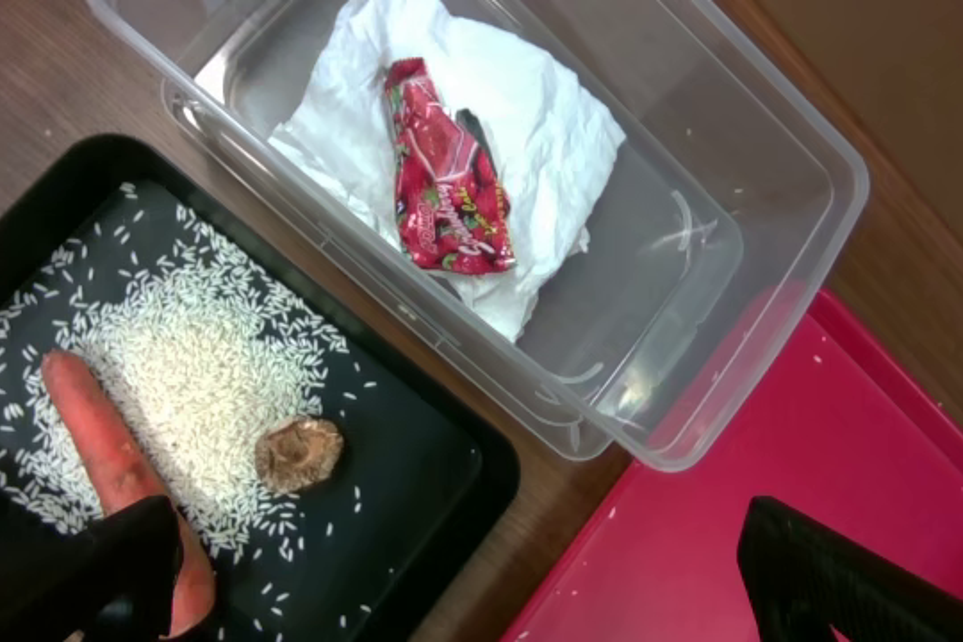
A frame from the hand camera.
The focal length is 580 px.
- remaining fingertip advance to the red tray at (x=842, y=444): 10 inches.
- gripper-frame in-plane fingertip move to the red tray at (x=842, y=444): Right: 10 inches, then down: 7 inches.
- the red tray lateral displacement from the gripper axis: Right: 10 inches.
